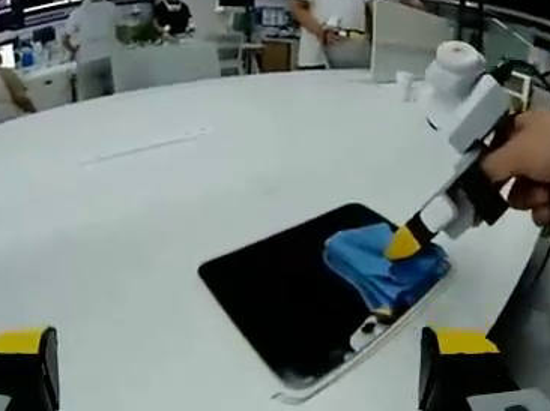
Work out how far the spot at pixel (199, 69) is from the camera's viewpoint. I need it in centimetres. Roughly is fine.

126 cm

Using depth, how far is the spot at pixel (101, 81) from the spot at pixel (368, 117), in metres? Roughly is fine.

2.13 m

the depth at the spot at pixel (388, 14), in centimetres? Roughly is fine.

116 cm

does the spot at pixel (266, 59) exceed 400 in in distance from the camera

no

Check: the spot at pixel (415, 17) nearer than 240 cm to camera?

yes

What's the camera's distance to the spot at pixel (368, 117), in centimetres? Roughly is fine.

83 cm

